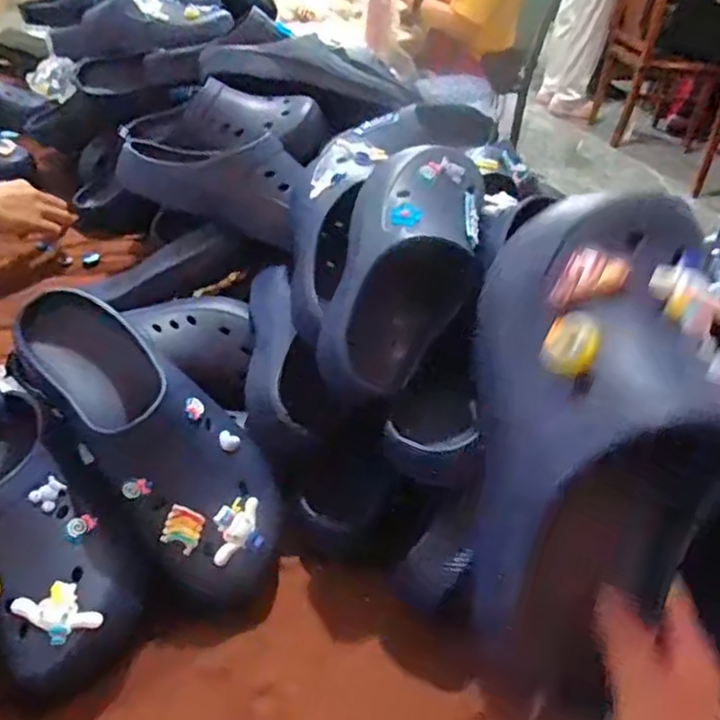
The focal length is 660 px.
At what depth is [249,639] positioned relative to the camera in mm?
519

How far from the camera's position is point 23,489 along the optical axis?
499mm

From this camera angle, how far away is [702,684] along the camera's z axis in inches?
11.60

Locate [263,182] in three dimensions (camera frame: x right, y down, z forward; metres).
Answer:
(-0.108, -0.198, 0.734)

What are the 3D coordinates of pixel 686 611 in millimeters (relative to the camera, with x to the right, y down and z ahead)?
(153, 118, 309)

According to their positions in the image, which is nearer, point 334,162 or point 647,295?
point 647,295

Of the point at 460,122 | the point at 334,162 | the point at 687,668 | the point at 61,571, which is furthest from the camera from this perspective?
the point at 460,122

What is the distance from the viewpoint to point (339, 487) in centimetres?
63.1

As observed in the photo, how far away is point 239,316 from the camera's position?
718 mm

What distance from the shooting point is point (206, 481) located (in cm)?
55.2

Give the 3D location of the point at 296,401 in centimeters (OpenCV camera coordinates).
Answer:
(-6.2, 4.1, 64.4)

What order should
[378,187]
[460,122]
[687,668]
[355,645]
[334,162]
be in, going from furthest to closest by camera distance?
[460,122] > [334,162] > [378,187] > [355,645] > [687,668]

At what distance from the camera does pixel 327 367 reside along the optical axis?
1.859 feet

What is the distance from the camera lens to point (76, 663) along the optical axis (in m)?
0.483

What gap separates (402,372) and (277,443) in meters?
0.131

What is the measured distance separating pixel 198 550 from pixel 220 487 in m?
0.057

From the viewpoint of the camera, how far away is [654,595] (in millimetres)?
315

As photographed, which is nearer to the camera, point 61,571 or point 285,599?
point 61,571

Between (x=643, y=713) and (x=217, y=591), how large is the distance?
1.090ft

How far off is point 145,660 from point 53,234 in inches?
26.15

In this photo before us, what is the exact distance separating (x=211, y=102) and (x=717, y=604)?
79.1 cm

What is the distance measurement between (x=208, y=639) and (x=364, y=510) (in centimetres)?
17.9

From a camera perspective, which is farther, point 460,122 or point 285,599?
point 460,122
